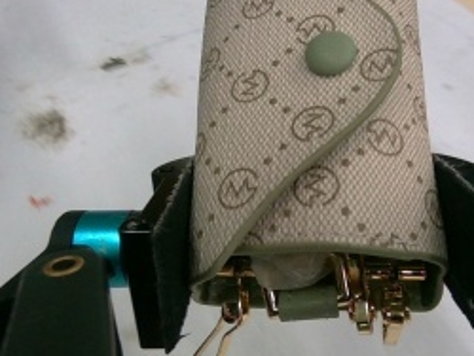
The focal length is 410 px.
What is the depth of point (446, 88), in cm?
29.1
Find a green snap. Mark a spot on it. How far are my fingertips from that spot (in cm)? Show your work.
Where the fingertips would meet: at (312, 231), depth ≈ 11.2 cm
Green snap: at (332, 52), depth ≈ 8.6 cm
Ahead = object depth - fingertip depth = 8.6 - 11.2 = -2.6 cm
Right of the fingertips ≈ 0.2 cm
Down from the fingertips ≈ -3.9 cm
Total distance = sqrt(ahead^2 + right^2 + down^2) = sqrt((-2.6)^2 + 0.2^2 + (-3.9)^2) = 4.7 cm
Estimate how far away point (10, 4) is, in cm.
31.3
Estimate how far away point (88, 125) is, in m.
0.25
